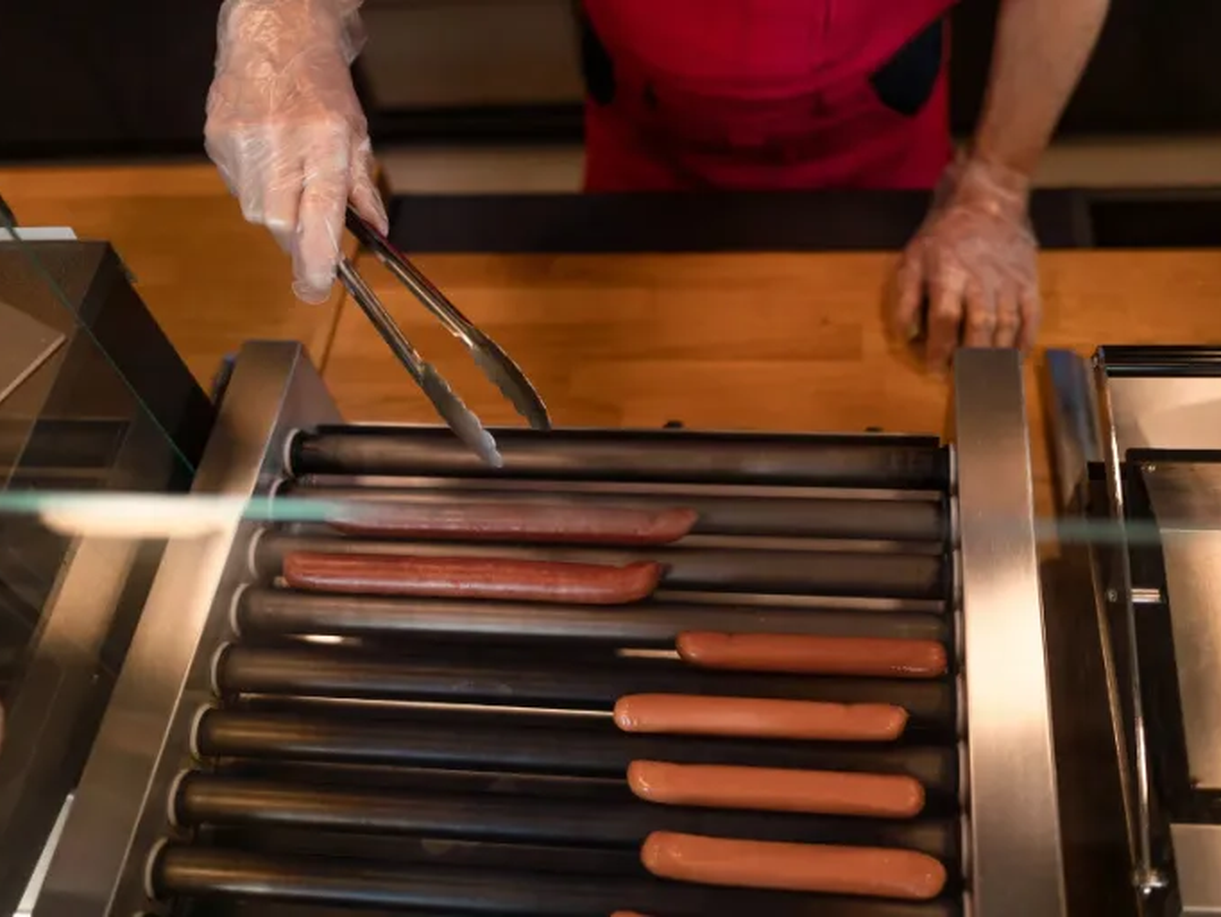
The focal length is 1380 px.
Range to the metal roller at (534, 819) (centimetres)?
about 67.2cm
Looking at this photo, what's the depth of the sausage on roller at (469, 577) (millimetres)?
about 722mm
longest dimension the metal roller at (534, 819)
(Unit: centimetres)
about 38.2cm
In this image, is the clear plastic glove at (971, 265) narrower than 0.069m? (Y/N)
N
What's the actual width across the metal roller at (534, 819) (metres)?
about 0.021m
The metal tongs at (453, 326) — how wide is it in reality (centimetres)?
about 4.2cm
